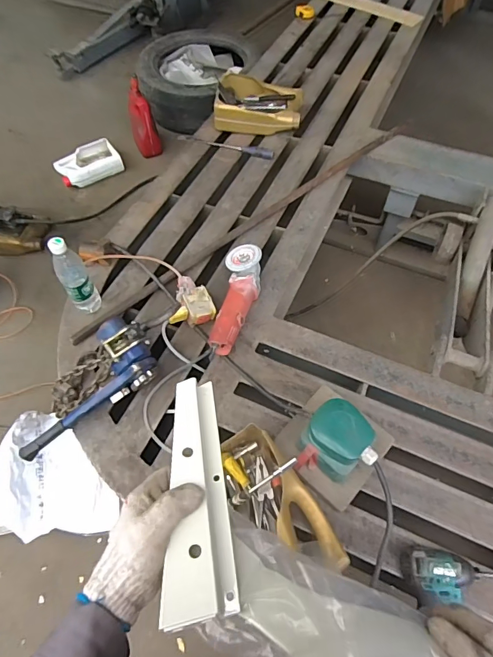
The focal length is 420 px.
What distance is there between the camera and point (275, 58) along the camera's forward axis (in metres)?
1.758

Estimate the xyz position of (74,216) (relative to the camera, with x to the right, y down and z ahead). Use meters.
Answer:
(-0.855, -0.556, 2.084)

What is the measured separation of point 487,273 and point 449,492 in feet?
2.260

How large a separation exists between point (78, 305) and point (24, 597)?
870 mm

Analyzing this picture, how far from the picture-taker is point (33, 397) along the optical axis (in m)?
1.532

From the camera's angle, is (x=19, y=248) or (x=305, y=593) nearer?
(x=305, y=593)

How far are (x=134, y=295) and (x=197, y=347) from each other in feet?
0.742

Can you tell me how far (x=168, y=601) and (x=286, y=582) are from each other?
0.382 ft

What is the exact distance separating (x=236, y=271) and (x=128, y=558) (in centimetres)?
73.2

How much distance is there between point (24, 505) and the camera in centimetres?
116.1

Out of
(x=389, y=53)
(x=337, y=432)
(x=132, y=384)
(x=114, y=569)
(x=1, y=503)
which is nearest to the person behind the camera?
(x=114, y=569)

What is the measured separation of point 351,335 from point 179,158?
869 mm

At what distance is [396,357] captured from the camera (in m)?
1.580

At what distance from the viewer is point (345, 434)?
73.3 centimetres

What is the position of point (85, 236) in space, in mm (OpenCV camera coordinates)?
(-764, -437, 1992)

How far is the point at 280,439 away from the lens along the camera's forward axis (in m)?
0.852

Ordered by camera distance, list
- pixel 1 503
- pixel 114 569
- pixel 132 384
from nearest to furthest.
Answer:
pixel 114 569 → pixel 132 384 → pixel 1 503

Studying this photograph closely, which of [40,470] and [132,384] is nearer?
[132,384]

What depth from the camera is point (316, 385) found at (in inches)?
36.82

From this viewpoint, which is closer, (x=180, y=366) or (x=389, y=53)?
(x=180, y=366)

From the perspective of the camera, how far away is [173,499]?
395 mm

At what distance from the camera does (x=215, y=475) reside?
44.9cm

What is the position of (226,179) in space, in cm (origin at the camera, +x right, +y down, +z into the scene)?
(-6.4, -47.3, 133.3)
